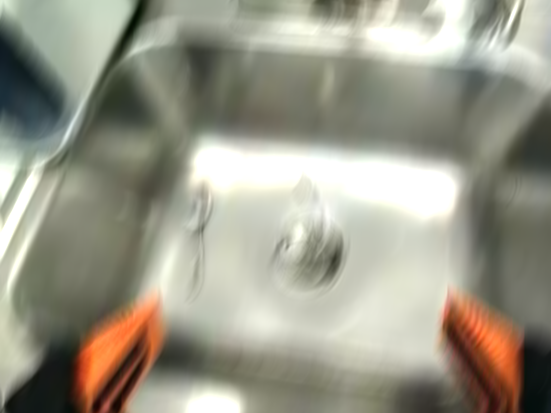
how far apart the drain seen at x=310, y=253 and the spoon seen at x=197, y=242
approximately 7.1 inches

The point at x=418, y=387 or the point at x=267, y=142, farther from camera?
the point at x=267, y=142

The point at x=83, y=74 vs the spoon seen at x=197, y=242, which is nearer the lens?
the point at x=83, y=74

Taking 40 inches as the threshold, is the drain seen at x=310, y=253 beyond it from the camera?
no

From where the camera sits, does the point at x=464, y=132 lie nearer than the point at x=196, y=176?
yes

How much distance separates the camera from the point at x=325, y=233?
approximately 22.4 inches

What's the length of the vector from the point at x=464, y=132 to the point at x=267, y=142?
approximately 12.0 inches

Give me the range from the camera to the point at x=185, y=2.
approximately 19.6 inches

